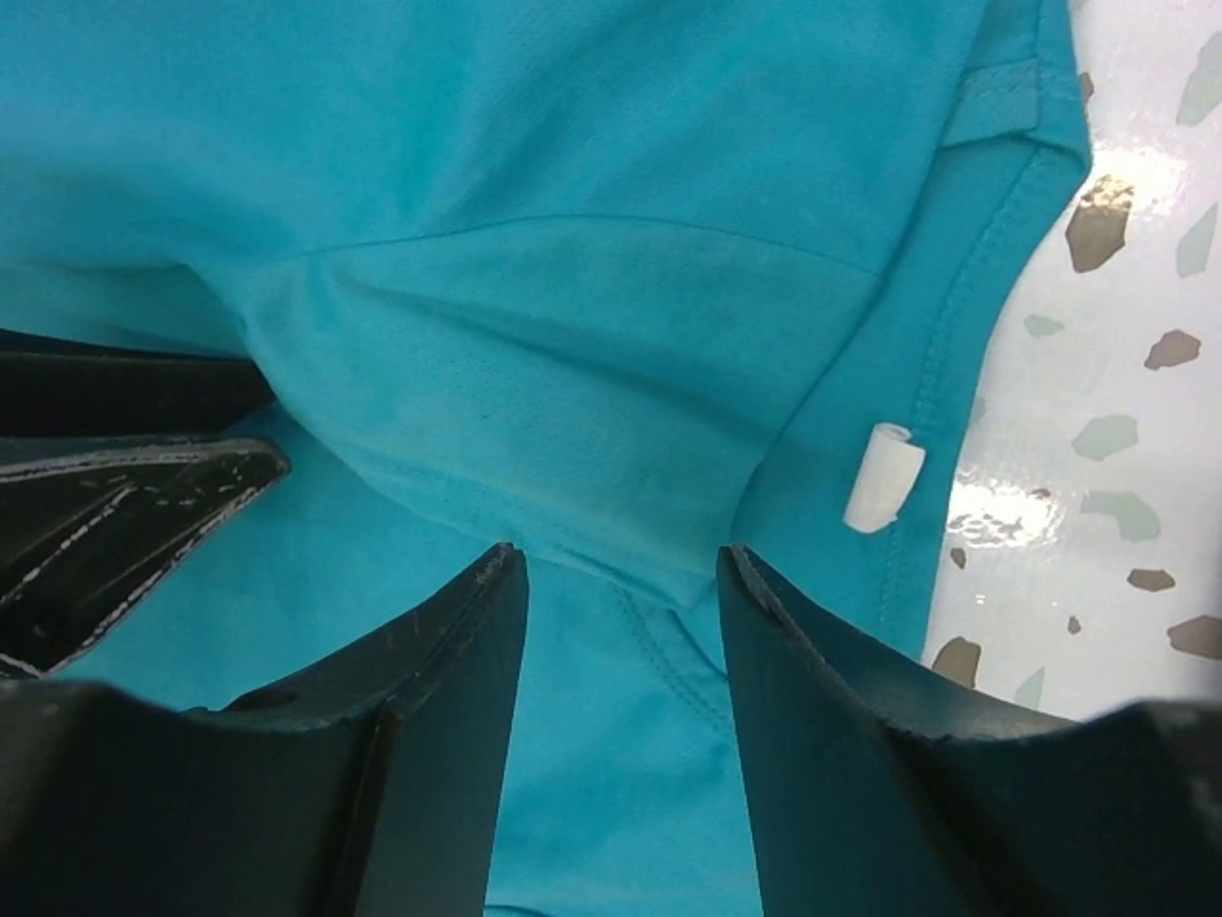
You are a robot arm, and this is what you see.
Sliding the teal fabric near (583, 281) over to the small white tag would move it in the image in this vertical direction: down.
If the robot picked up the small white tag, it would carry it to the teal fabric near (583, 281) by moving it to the left in the frame.
